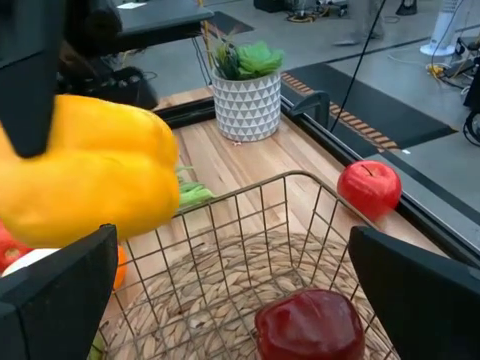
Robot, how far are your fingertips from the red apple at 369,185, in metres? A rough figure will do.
0.37 metres.
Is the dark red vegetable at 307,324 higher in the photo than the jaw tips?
No.
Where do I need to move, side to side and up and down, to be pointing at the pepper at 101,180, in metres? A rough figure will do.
Left by 0.05 metres, then up by 0.01 metres.
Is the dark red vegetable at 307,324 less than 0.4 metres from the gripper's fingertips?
Yes.
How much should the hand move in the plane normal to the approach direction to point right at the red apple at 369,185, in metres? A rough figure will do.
Right by 0.20 metres, then down by 0.10 metres.
